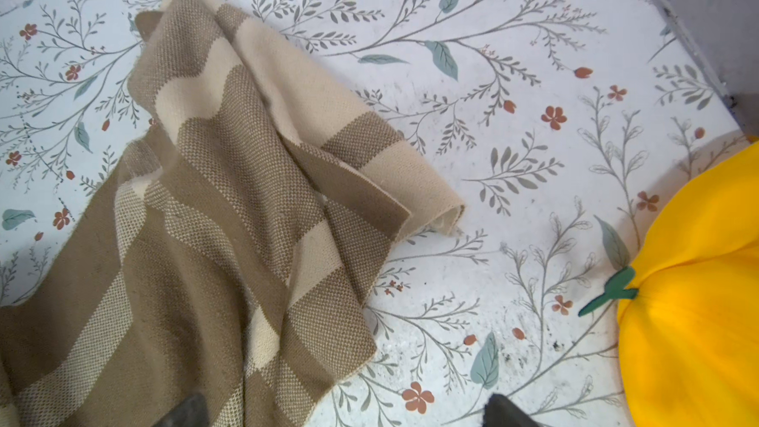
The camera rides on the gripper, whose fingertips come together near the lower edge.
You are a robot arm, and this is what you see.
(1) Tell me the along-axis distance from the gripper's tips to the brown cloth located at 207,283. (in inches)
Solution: 3.7 in
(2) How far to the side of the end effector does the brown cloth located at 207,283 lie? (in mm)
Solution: Left: 93 mm
